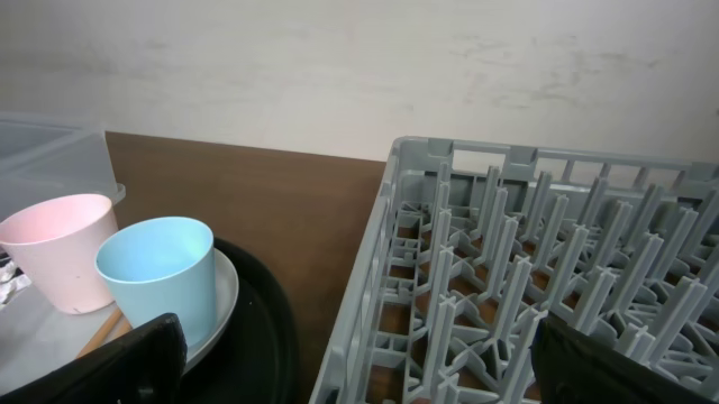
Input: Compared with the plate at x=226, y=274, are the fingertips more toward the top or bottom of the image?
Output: Bottom.
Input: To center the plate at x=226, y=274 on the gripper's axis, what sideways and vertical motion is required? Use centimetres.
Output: Left 12.2 cm / down 13.1 cm.
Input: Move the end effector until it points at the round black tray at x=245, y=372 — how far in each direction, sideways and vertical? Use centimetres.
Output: Left 8.3 cm / down 15.6 cm.
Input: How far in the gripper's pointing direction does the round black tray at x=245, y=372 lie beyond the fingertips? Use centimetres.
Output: Roughly 12.0 cm.
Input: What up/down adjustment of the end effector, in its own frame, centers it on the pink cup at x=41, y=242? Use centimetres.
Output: Down 6.4 cm.
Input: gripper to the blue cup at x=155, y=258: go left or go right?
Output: Left.
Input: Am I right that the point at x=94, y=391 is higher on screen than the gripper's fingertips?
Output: No.
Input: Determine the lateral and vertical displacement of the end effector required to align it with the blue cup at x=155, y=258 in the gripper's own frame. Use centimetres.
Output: Left 16.1 cm / down 9.0 cm.
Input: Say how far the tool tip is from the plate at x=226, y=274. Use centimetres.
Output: Roughly 27.3 cm.
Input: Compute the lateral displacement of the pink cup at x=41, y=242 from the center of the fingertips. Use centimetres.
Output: Left 22.7 cm.
